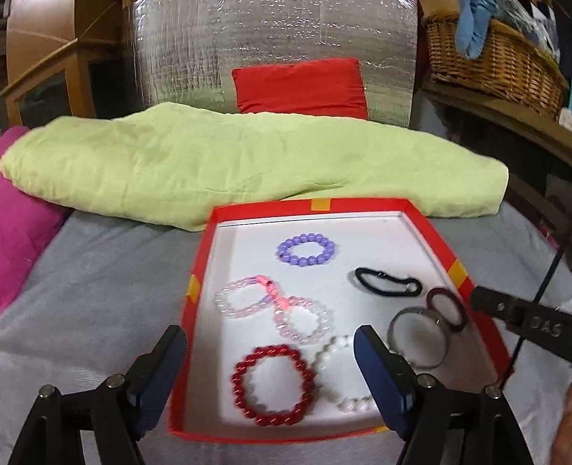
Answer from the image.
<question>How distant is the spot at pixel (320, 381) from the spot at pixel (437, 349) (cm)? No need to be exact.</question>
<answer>11 centimeters</answer>
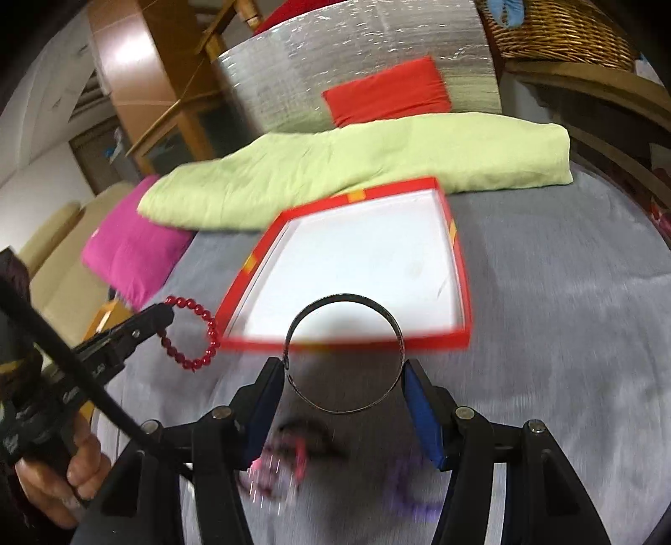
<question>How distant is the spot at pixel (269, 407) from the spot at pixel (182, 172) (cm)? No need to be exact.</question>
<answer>63 centimeters</answer>
